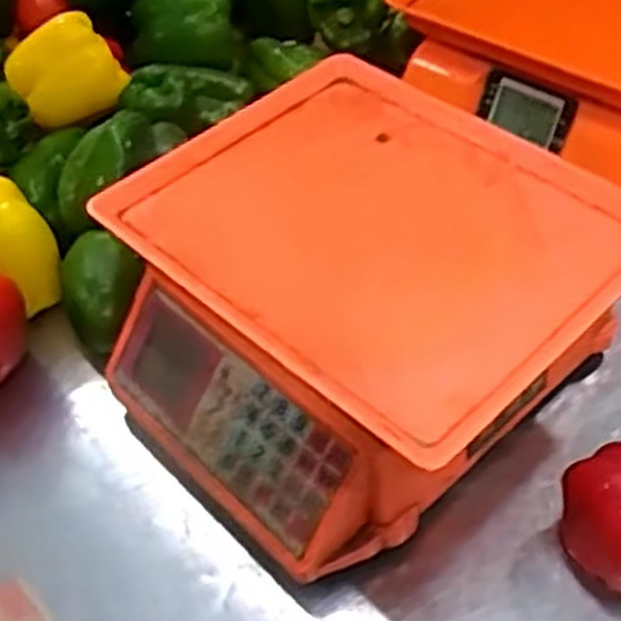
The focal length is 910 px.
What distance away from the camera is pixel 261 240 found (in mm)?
572

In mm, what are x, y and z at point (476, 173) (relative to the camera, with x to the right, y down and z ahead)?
(109, -89, 586)

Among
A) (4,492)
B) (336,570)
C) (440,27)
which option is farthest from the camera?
(440,27)

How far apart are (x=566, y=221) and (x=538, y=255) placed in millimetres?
34

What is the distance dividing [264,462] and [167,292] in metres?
0.126

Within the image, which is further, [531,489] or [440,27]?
[440,27]

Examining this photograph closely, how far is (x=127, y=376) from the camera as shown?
603 mm

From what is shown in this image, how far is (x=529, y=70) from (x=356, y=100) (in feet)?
0.432

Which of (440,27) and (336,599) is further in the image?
(440,27)

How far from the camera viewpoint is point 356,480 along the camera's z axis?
1.609 ft

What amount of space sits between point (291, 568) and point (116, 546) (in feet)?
0.392

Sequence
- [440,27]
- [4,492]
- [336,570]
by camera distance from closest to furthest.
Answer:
[336,570], [4,492], [440,27]

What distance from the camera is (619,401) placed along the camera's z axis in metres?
0.595

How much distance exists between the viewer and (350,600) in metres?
0.534

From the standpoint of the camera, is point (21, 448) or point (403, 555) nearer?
point (403, 555)

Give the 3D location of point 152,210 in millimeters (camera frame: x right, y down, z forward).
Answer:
(-101, -64, 593)

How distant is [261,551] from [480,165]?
27.9cm

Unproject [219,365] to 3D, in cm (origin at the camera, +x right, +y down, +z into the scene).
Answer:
(-5.4, 3.3, 55.2)

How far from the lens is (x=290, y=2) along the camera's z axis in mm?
843

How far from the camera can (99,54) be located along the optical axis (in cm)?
75.8

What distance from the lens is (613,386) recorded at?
0.606m

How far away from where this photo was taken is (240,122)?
63.3 cm

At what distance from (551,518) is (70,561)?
0.959ft
